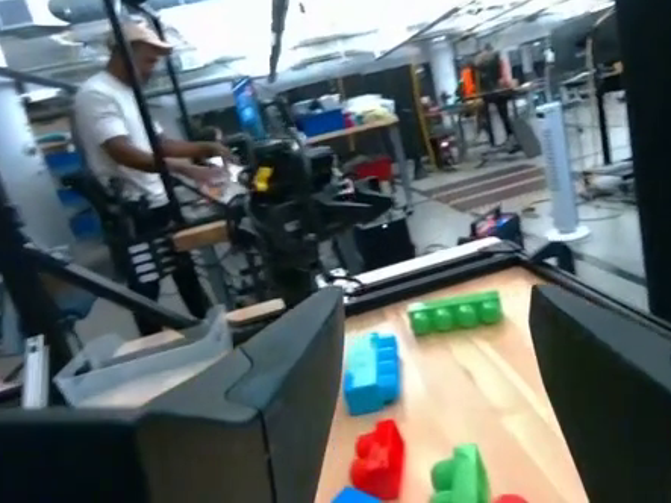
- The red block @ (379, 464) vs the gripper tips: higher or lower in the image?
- Lower.
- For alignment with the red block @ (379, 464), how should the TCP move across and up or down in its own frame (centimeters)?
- 1.9 cm left; 26.6 cm down.
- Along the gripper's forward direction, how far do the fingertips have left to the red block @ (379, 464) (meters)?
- Approximately 0.214 m.
